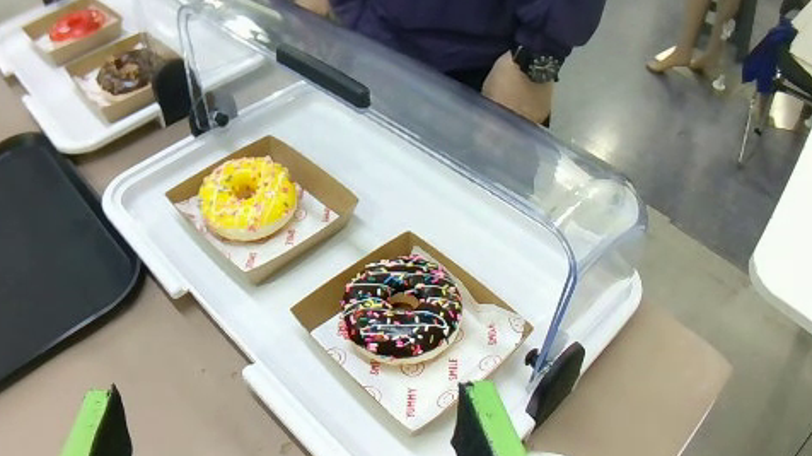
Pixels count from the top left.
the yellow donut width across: 9.0 centimetres
